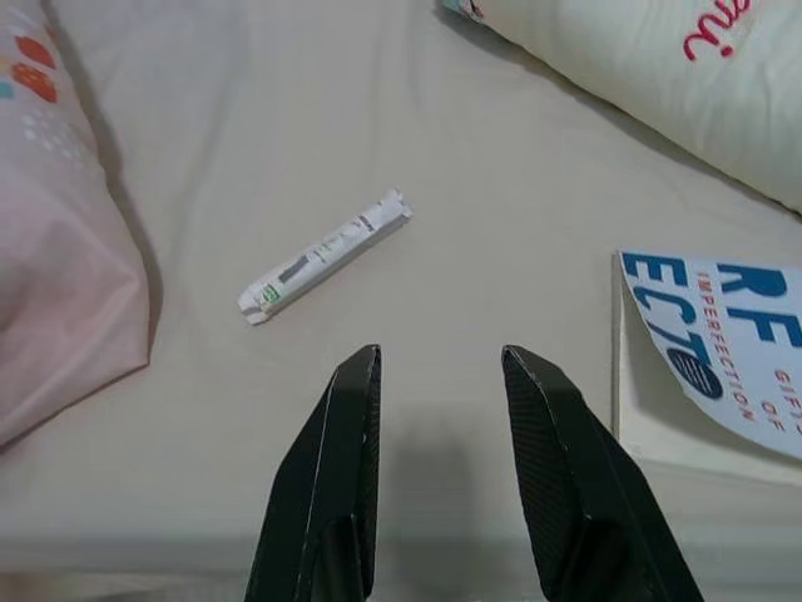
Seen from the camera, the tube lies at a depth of 0.370 m.
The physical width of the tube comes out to 0.025 m.
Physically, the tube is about 0.147 m in length.
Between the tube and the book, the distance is 0.255 m.
